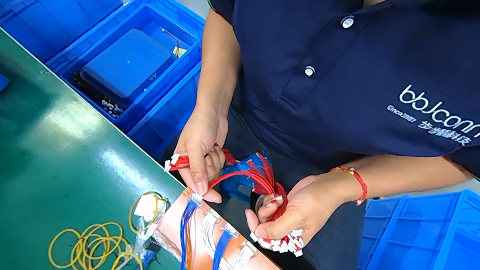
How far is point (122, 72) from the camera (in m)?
0.727
